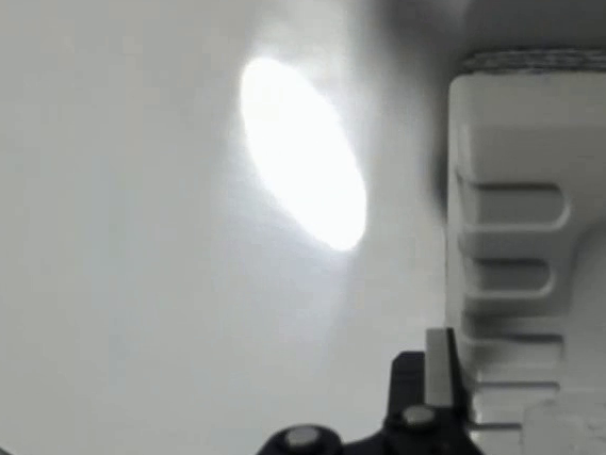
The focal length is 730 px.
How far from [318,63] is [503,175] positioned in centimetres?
5.9

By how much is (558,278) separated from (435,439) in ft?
0.123

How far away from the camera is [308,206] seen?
192 mm

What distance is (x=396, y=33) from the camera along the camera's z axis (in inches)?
6.22

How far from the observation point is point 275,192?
19.1cm

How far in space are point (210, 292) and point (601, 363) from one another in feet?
0.395

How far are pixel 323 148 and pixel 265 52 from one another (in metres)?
0.026

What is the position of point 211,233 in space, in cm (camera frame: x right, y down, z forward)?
(-2.4, 0.2, 20.4)

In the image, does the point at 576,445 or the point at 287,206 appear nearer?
the point at 576,445

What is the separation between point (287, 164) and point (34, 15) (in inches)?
2.41

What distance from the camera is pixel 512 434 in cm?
14.1

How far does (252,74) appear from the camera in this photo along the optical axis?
0.171 m

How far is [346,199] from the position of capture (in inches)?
7.41

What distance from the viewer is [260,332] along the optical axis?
22.6cm

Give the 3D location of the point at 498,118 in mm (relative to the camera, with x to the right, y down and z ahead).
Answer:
(34, -19, 124)

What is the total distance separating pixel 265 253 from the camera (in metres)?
0.205

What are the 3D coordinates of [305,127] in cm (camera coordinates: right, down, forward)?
(0.1, -2.4, 17.7)

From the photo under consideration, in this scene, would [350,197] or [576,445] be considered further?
[350,197]

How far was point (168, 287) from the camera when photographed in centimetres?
22.0

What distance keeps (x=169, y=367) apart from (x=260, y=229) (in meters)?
0.070
